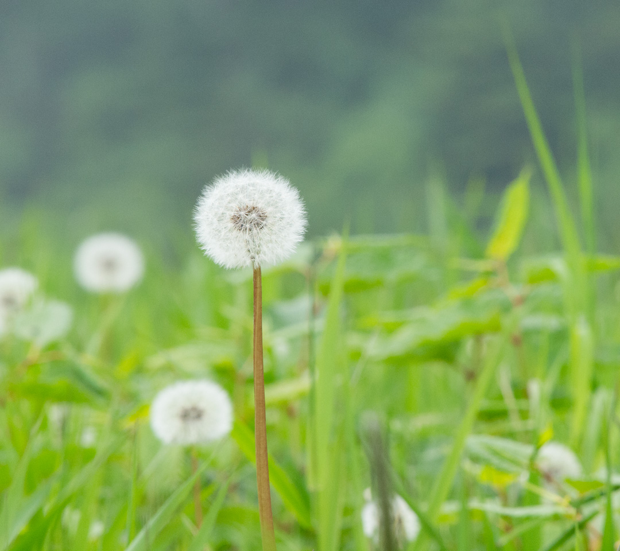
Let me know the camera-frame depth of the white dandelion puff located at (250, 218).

34.8 centimetres

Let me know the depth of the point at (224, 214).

35.0 centimetres

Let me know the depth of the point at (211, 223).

35.2 centimetres

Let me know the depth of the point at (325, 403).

42.0 centimetres

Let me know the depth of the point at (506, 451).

41.8 centimetres

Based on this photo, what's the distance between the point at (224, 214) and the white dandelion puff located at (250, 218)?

0.9 centimetres

